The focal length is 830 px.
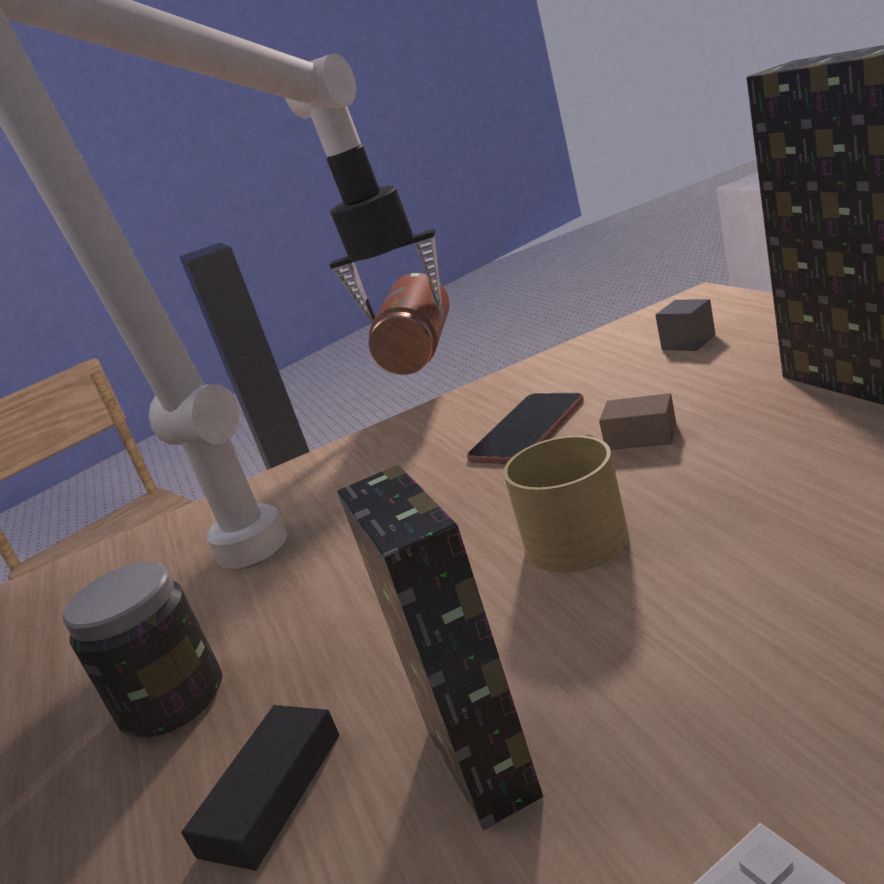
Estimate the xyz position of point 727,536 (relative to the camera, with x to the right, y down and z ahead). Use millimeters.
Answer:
(214, 71, 624)

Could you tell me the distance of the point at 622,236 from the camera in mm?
5316

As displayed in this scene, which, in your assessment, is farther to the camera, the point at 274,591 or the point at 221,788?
the point at 274,591

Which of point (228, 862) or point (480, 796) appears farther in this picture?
point (228, 862)

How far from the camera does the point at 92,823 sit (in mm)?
536

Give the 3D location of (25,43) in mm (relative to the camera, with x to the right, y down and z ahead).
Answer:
(-1849, -1767, 3678)

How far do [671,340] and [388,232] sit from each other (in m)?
0.35

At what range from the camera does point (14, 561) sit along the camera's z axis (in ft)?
6.69

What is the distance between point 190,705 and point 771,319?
767 millimetres

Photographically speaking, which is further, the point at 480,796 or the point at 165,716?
the point at 165,716

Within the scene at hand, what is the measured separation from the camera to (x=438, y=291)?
1007 millimetres

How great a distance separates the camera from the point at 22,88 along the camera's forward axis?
1.993 feet

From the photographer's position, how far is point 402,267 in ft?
17.10

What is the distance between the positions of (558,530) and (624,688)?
0.14 metres

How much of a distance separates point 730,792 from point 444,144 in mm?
5305

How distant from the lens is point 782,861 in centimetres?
36.8

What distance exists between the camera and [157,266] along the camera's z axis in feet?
13.77
